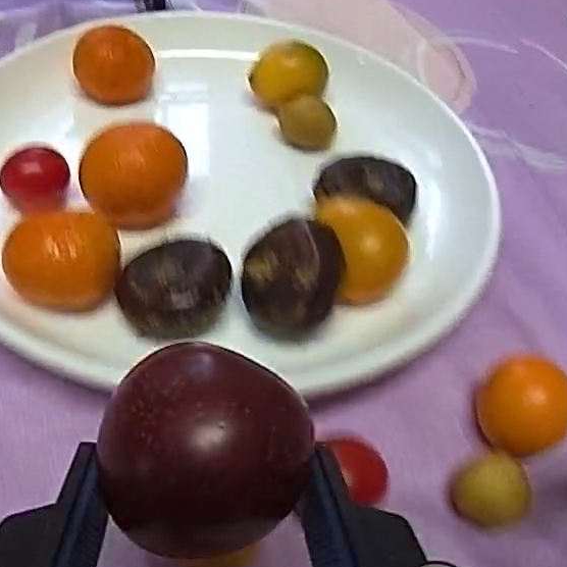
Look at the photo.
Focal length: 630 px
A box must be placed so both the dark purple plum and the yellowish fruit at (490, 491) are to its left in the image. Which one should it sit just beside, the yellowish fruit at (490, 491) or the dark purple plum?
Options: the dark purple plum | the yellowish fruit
the yellowish fruit
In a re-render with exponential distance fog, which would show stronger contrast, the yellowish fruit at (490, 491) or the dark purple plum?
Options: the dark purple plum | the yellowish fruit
the dark purple plum
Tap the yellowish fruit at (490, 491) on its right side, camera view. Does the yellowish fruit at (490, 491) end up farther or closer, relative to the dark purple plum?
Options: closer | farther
closer
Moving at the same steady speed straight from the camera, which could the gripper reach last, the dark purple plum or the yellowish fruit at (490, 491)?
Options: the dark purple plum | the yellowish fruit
the yellowish fruit
